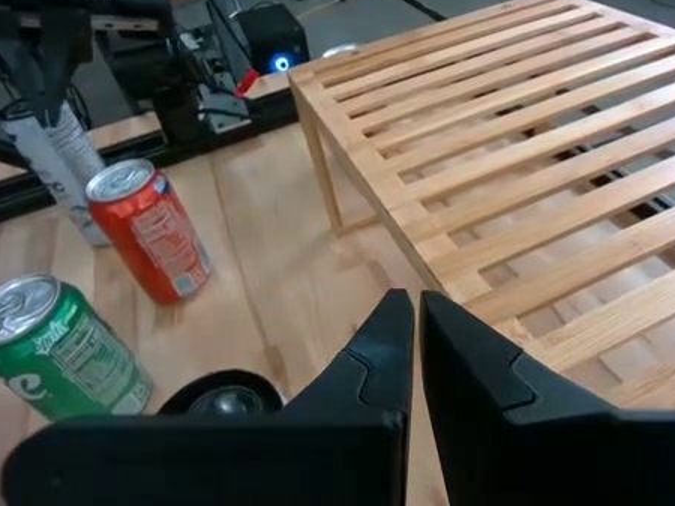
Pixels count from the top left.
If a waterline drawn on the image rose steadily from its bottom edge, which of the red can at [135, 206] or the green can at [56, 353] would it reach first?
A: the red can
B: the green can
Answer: B: the green can
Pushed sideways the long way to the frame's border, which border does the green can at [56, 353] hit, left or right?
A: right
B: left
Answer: A: right
